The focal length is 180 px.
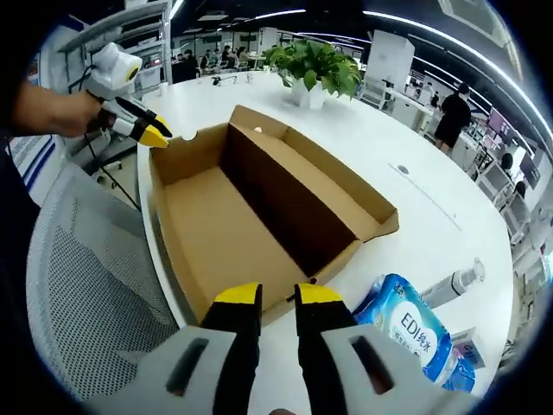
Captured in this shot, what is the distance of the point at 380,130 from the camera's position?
613 millimetres

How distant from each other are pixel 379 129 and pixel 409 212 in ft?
1.547

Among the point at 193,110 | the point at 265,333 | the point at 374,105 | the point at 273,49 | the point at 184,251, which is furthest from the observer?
the point at 374,105

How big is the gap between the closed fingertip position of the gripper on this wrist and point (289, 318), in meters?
0.095

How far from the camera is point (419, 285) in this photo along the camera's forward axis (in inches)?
8.10

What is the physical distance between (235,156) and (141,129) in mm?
177

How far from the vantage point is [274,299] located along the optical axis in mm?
195

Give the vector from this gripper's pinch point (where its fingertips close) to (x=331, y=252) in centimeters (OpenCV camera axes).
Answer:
(5.1, 0.0, 6.9)

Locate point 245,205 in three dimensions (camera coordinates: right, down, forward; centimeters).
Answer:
(-5.1, 0.1, 29.0)

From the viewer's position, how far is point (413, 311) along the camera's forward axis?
146 mm

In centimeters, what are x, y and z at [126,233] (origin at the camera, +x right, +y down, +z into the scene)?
(-24.5, 4.8, 21.8)

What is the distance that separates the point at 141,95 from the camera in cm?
132.6

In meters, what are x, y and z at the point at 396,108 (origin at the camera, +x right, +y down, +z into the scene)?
(1.991, -1.607, 2.252)

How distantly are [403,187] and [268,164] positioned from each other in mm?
348

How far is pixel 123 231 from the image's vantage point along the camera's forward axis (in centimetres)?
21.5

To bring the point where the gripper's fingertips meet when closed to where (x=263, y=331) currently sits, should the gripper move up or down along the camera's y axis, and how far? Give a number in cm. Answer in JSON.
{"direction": "down", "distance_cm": 8.9}

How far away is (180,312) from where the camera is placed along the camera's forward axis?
169 mm

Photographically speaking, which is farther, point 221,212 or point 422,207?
point 422,207

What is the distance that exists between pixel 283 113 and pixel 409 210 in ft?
1.664

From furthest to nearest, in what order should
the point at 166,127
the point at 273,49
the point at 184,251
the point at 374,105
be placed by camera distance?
the point at 374,105 → the point at 273,49 → the point at 166,127 → the point at 184,251

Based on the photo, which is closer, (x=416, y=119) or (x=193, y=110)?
(x=193, y=110)

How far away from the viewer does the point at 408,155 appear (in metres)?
0.506

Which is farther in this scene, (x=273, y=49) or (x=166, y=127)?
(x=273, y=49)

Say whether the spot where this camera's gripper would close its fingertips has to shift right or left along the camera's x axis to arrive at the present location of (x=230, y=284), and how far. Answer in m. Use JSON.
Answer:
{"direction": "left", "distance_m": 0.069}

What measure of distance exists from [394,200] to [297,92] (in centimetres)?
56.5

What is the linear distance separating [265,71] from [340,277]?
181.4 centimetres

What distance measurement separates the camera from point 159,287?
0.616 feet
